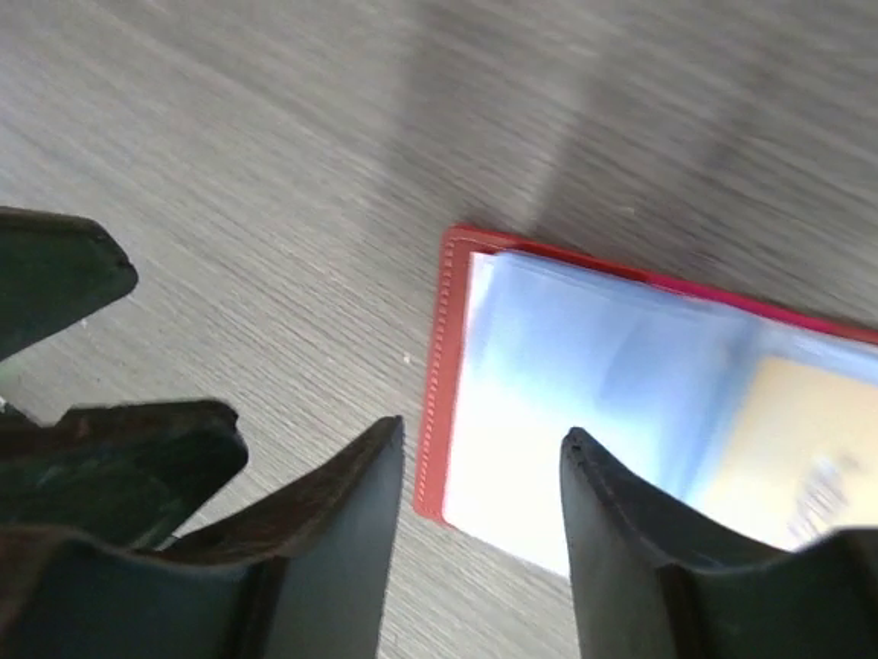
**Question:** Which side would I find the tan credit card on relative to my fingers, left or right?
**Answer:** right

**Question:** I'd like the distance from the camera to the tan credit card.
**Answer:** 14.0 centimeters

